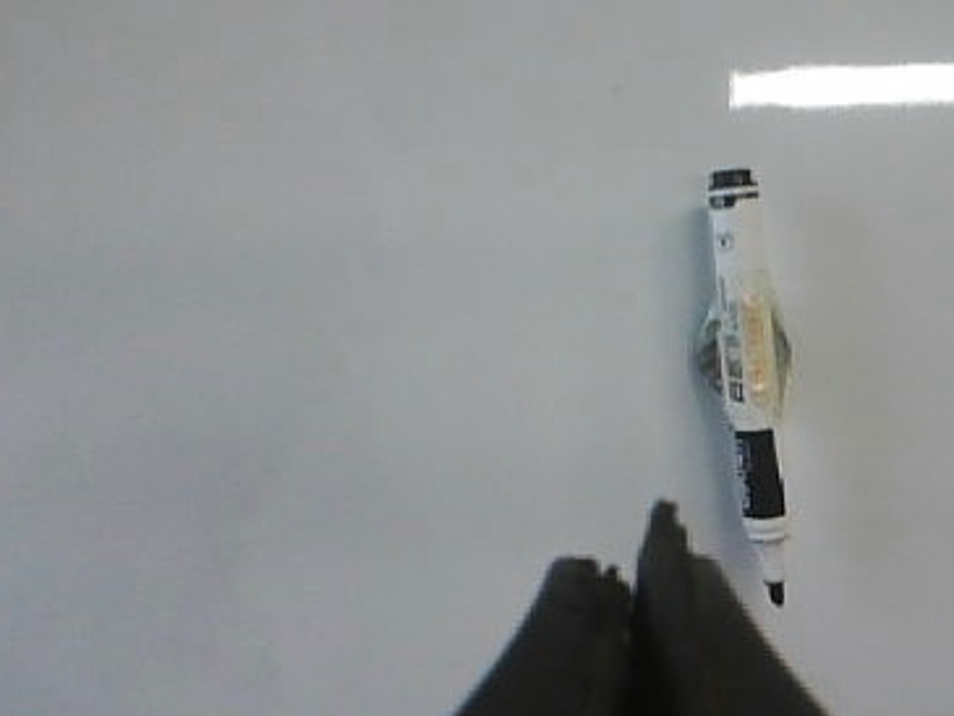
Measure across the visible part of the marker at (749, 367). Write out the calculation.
Physical size ~ 13.9 cm
Edge pixels: (723, 170), (782, 602)
Size in the image = sqrt((782 - 723)**2 + (602 - 170)**2) = 436 px
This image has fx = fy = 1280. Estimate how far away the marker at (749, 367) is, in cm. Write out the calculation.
Depth = focal length * physical size / size in the image = 1280 * 13.9 / 436 = 40.8 cm
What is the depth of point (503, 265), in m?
0.400
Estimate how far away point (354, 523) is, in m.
0.411
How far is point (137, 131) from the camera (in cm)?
39.2
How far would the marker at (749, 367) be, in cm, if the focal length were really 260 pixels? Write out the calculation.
Depth = focal length * physical size / size in the image = 260 * 13.9 / 436 = 8.3 cm
